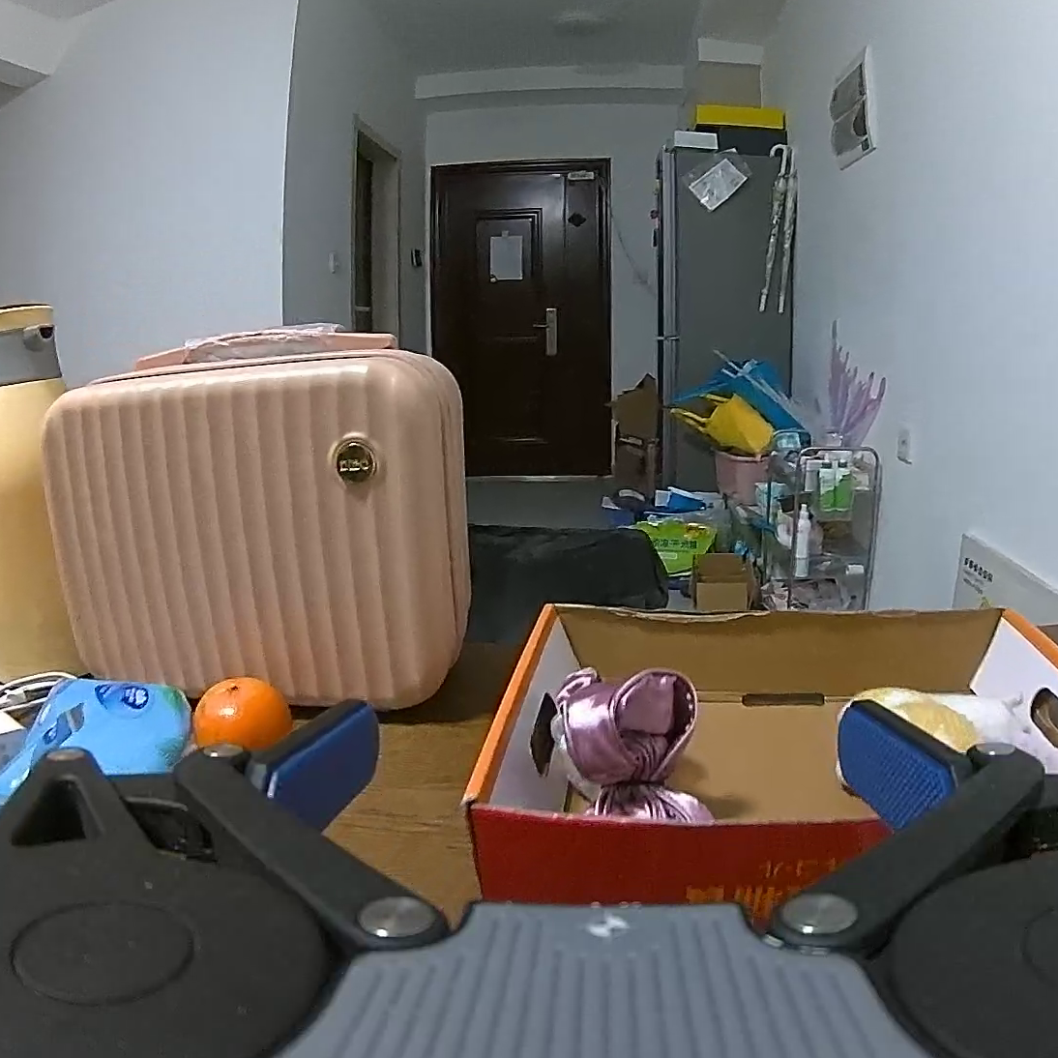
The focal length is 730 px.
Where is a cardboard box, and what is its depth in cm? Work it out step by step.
Position in the image: (723, 578)
Endpoints: (692, 582), (754, 582)
Size in the image = 754 - 692 = 62 px
True size ≈ 19.2 cm
Depth = focal length * true size / size in the image = 730 * 19.2 / 62 = 226.1 cm
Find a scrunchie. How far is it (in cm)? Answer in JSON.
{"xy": [627, 731], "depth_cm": 31.9}
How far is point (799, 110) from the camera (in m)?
2.545
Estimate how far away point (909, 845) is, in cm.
7.1
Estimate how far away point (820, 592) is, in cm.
211.8
